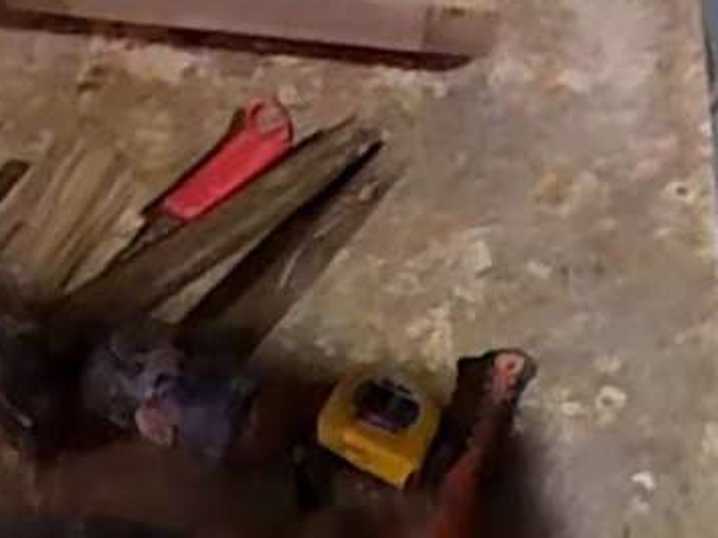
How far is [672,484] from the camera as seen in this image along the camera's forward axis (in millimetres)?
780

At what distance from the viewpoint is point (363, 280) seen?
2.933ft

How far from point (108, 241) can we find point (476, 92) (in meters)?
0.34

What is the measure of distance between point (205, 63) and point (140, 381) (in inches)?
15.31

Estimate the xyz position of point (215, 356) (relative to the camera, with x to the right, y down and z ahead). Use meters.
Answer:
(-0.083, 0.051, 0.736)

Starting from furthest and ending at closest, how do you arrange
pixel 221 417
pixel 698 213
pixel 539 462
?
1. pixel 698 213
2. pixel 539 462
3. pixel 221 417

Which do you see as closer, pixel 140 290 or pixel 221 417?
pixel 221 417

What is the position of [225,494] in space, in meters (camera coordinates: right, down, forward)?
(-0.080, 0.135, 0.759)

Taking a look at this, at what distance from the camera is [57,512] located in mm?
728

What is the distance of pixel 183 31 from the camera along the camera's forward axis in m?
1.05

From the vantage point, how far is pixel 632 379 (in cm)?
83.6

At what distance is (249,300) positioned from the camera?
818mm

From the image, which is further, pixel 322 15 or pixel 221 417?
pixel 322 15

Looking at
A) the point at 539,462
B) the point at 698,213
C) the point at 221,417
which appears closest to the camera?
the point at 221,417

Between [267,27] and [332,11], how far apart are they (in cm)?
5.9

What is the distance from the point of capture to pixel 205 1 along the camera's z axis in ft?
3.33

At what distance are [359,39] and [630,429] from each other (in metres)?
0.40

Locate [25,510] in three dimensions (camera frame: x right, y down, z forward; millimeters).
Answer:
(-193, 139, 725)

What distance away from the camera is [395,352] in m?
0.84

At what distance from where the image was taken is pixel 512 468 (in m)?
0.78

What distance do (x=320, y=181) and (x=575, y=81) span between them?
25.3 centimetres

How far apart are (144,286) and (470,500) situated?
0.25 metres

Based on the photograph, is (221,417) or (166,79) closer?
(221,417)
